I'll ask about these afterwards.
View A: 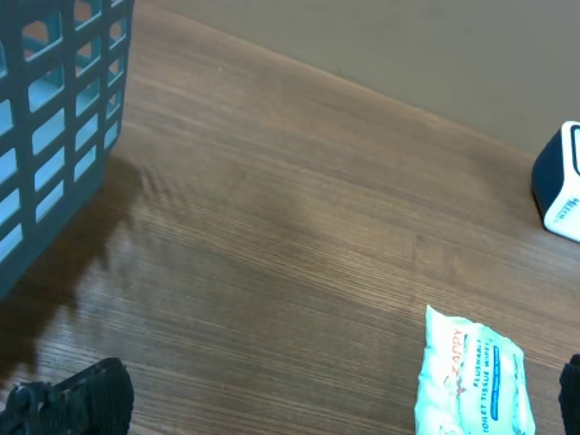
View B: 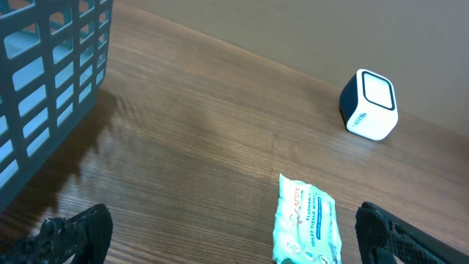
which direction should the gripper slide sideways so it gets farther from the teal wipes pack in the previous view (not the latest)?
Left.
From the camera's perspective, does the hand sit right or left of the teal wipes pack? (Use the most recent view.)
Left.
